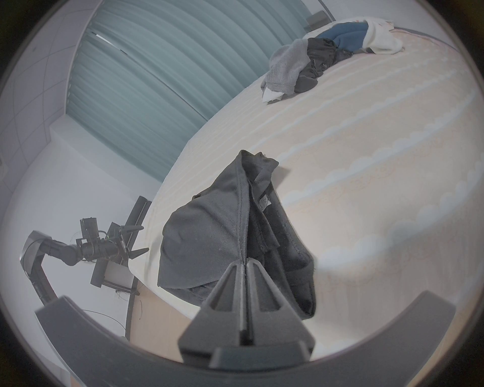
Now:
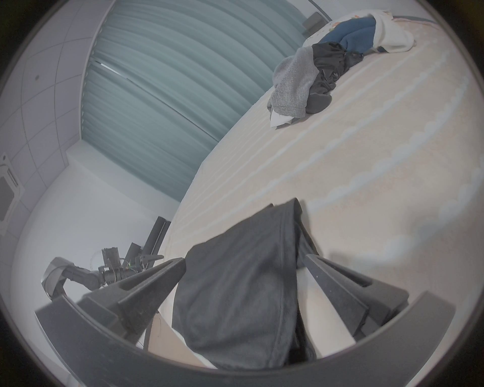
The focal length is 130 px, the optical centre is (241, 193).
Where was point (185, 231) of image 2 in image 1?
[172, 199]
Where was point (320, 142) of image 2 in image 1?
[303, 110]
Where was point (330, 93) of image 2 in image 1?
[317, 78]
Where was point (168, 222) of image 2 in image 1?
[149, 202]
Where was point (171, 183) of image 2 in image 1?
[155, 162]
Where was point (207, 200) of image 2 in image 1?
[196, 168]
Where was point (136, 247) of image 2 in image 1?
[117, 227]
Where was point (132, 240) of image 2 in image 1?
[113, 220]
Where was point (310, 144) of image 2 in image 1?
[295, 112]
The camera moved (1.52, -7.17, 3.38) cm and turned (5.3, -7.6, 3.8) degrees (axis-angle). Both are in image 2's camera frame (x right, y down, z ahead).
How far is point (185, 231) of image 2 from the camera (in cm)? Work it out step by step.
In image 1: (172, 199)
Lens distortion: too large to triangulate
Depth ≈ 53.2 cm
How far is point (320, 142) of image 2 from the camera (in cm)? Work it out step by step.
In image 1: (303, 110)
Lens distortion: too large to triangulate
Depth ≈ 18.0 cm
